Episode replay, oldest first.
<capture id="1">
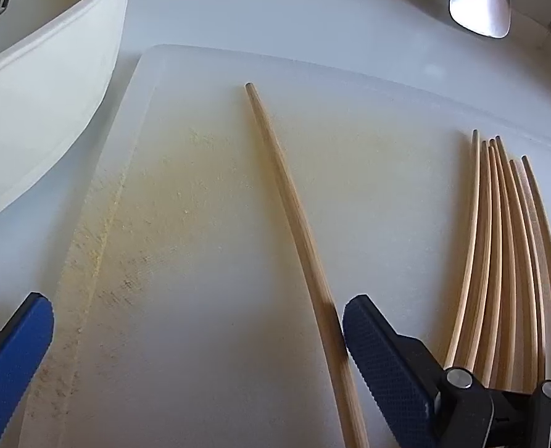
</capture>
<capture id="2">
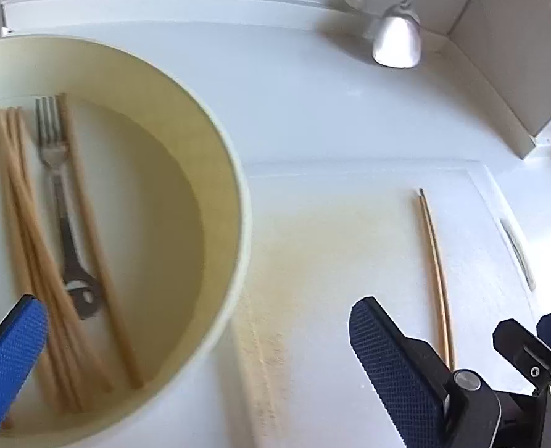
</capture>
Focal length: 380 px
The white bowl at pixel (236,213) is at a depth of 8.2 inches.
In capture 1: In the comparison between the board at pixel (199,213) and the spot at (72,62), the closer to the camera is the spot at (72,62).
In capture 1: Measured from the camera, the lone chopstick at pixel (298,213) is 5.8 inches away.
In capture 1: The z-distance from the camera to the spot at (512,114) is 10.8 inches.
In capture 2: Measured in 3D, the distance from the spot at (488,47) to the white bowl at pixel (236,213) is 24.7 inches.
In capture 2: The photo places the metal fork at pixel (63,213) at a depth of 8.4 inches.
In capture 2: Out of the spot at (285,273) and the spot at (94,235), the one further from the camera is the spot at (285,273).
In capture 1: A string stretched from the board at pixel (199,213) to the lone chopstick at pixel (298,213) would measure 1.5 inches.
